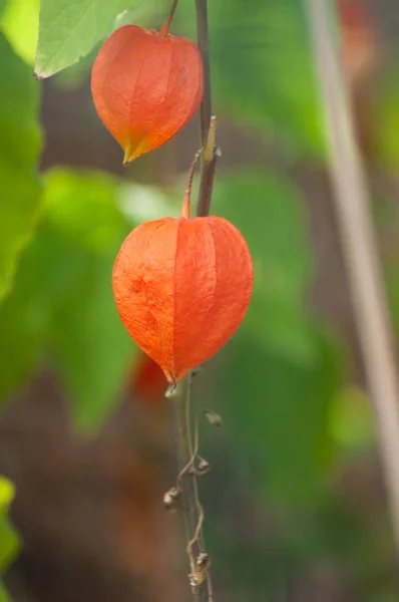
Find the depth of the vertical plant stem at pixel x=189, y=481.
(a) 44.6 cm
(b) 30.6 cm
Answer:
a
Distance of the spot at pixel x=99, y=76 from the lens?
(a) 20.6 cm
(b) 83.8 cm
(c) 10.2 cm
(d) 41.6 cm
Answer:
d
What's the straight distance from the vertical plant stem at pixel x=189, y=481 over to the large orange lantern pod at pixel x=182, y=289?
(a) 24.2 cm
(b) 7.4 cm
(c) 4.1 cm
(d) 13.4 cm
Answer:
b
So how far away from us is the large orange lantern pod at pixel x=182, y=289 in this picture?
(a) 23.2 cm
(b) 7.6 cm
(c) 40.5 cm
(d) 13.3 cm
Answer:
c
